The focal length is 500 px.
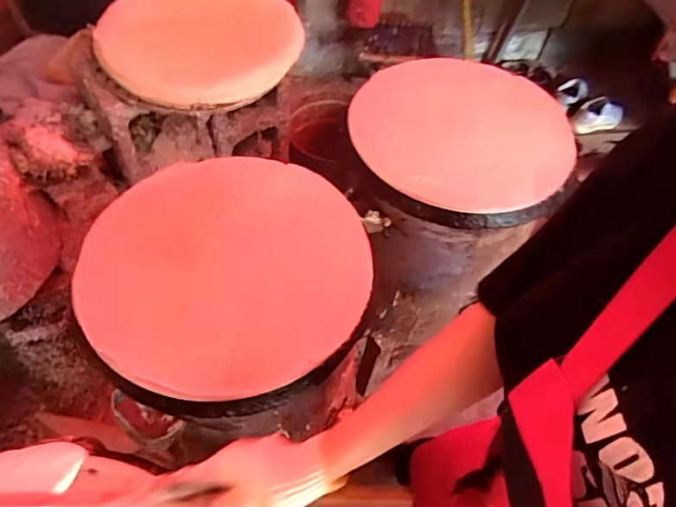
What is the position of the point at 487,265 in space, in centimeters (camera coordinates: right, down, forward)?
(27.3, 2.1, 91.4)

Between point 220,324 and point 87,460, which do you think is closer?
point 87,460

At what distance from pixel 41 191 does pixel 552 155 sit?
0.94 metres

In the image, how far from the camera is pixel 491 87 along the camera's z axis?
0.97m

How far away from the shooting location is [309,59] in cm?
222.8

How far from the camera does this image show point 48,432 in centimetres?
128.8

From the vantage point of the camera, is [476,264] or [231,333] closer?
[231,333]

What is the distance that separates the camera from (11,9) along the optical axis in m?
1.68

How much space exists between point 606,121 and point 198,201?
2205 mm

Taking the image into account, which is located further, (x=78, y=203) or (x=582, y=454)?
(x=78, y=203)

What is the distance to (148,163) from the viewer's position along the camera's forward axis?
103.4cm

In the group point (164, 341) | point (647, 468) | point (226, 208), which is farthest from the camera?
point (226, 208)

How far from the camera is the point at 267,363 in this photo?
60.5 cm

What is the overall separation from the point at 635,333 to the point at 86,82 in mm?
982

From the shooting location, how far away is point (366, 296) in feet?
2.16

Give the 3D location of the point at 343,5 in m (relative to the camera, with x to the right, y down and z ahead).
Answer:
(0.024, -1.051, 2.133)

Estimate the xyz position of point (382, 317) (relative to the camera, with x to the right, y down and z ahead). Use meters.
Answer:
(0.100, 0.145, 1.130)

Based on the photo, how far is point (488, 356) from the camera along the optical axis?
1.498 ft

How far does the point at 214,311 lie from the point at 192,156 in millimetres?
546

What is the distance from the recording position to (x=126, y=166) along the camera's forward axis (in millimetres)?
1023

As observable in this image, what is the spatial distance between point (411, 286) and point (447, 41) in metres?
1.76

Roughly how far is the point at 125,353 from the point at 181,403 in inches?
3.39

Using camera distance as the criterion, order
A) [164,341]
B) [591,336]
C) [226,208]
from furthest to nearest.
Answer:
[226,208] > [164,341] > [591,336]
